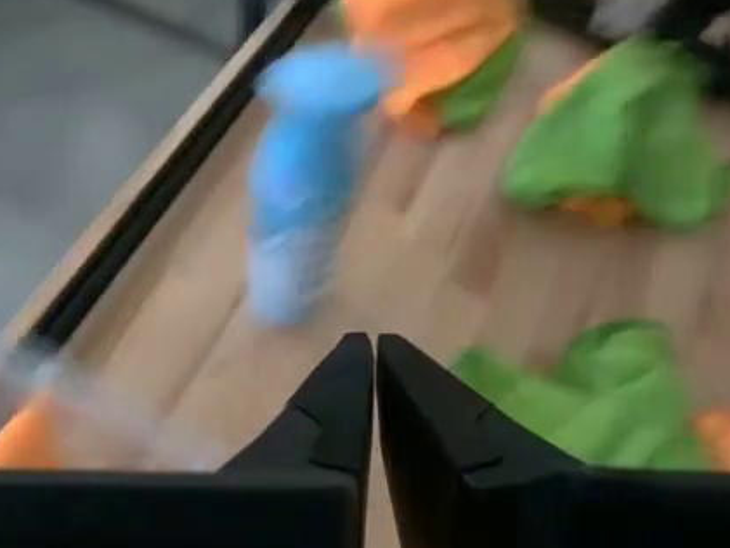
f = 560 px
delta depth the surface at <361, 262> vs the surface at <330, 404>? The surface at <361, 262> is 0.403 m farther back.
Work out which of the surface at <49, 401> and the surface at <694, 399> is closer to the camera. That would be the surface at <49, 401>.
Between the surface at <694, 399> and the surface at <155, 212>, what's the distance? roughly 0.469 m
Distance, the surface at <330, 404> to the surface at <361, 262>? 0.404 m or so.
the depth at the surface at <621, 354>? 0.421 m, roughly.
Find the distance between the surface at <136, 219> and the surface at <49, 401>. They're about 0.154 m apart.
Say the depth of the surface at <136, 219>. Its depth is about 0.447 m.
